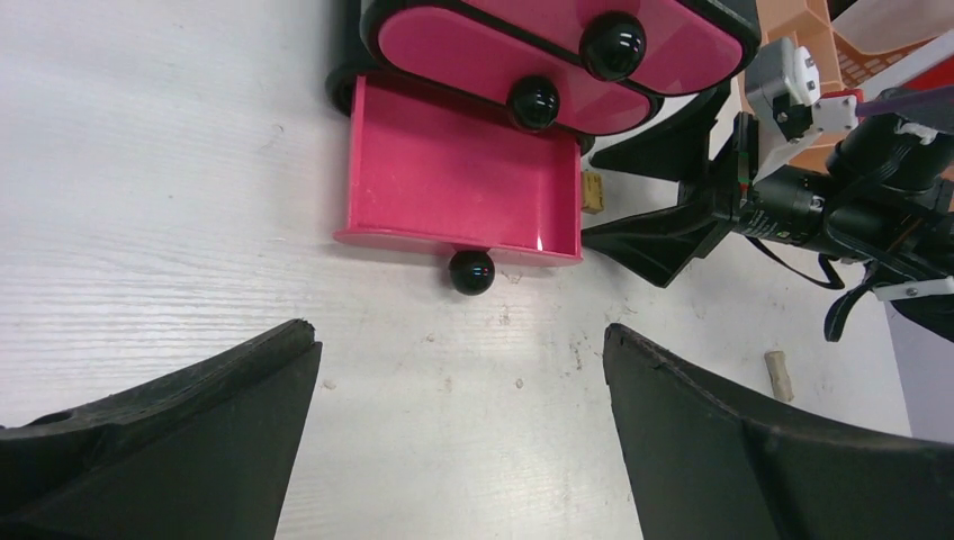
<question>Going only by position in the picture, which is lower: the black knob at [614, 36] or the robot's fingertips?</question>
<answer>The robot's fingertips.</answer>
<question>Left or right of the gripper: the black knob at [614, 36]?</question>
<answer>Right.</answer>
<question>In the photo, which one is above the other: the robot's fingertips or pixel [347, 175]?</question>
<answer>Pixel [347, 175].</answer>
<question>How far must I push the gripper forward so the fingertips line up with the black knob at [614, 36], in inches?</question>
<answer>5.5 in.</answer>
